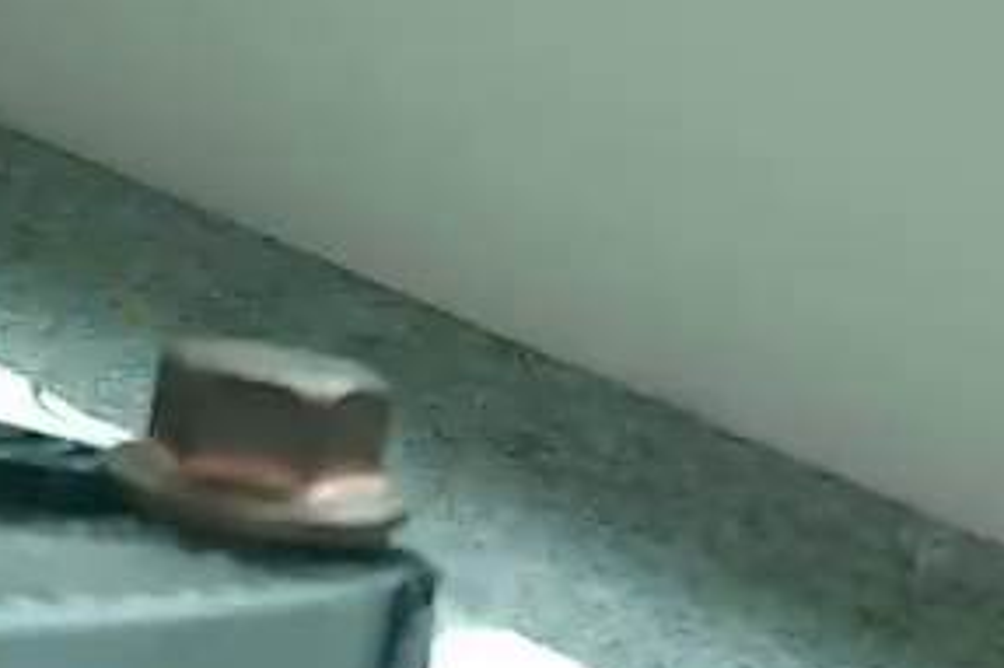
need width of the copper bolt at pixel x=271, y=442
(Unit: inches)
0.6 in
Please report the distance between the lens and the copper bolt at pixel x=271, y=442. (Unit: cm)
10.4 cm
